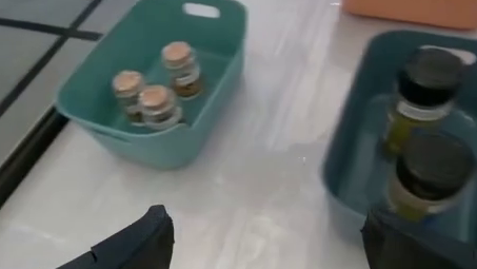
Is the dark spice jar @ x=437, y=166 to the right of the yellow-lidded spice jar @ x=180, y=60 or to the left of it, in the image? Answer: right
does moving the dark spice jar @ x=437, y=166 to the yellow-lidded spice jar @ x=180, y=60 mean bringing it closer to the camera or farther from the camera? Answer: farther
Hey, in this wrist-cam shot, is the dark spice jar @ x=437, y=166 down or up from the yellow-lidded spice jar @ x=180, y=60? Answer: down
